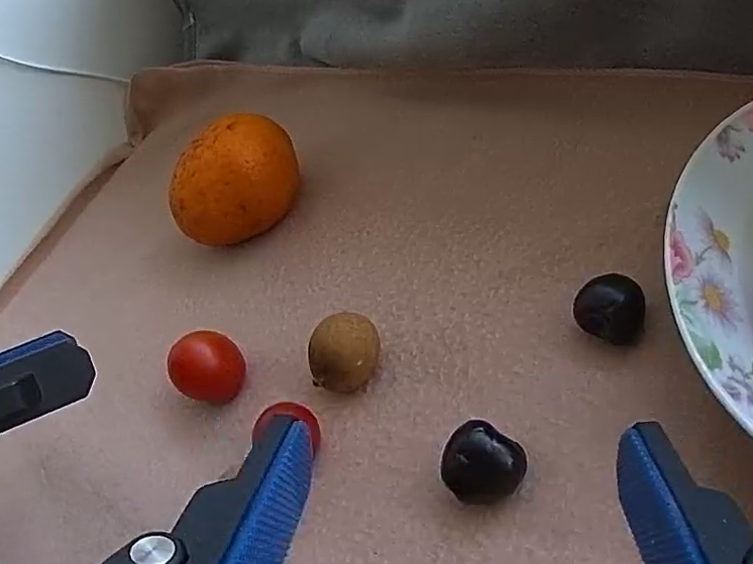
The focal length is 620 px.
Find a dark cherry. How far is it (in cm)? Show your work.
Position in the image: (485, 465)
Endpoints: (447, 442), (515, 490)
Span in the image = √((515 − 447)² + (490 − 442)²) = 83 px
Actual span ≈ 2.4 cm
Depth = focal length × actual span / span in the image = 620 × 2.4 / 83 = 17.9 cm
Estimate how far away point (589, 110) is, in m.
0.285
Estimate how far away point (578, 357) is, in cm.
20.6
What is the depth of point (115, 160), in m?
0.431
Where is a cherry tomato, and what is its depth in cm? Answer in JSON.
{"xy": [204, 360], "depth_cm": 23.3}
